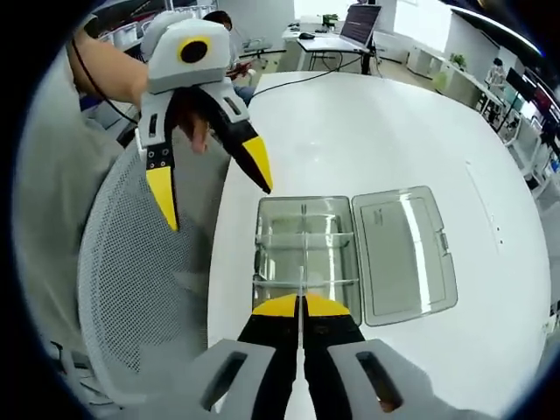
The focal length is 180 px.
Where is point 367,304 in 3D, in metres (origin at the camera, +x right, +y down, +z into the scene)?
(0.080, 0.102, 0.175)

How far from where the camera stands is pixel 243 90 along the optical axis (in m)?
0.939

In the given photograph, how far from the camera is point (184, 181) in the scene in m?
0.260

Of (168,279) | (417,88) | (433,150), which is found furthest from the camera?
(417,88)

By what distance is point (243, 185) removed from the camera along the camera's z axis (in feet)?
1.013

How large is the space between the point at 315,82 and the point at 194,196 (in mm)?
528

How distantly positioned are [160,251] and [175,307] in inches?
3.32

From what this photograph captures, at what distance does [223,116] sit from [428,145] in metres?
0.460

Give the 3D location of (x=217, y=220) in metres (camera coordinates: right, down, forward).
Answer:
(-0.124, 0.013, 0.278)

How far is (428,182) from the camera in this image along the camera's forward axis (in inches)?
11.74

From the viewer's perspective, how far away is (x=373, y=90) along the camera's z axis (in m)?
0.487

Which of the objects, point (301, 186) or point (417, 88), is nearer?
point (301, 186)

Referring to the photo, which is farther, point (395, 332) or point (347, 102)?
point (347, 102)

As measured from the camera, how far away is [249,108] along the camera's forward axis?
43.7 centimetres

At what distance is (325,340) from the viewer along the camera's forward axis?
2.40 inches

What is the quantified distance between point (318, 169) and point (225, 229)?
0.612 feet

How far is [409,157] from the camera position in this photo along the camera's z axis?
1.085 feet

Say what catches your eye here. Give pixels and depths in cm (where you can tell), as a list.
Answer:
- thin clear divider (301,284)
- open clear fixture box (304,254)
- white table (367,140): 35.4 cm
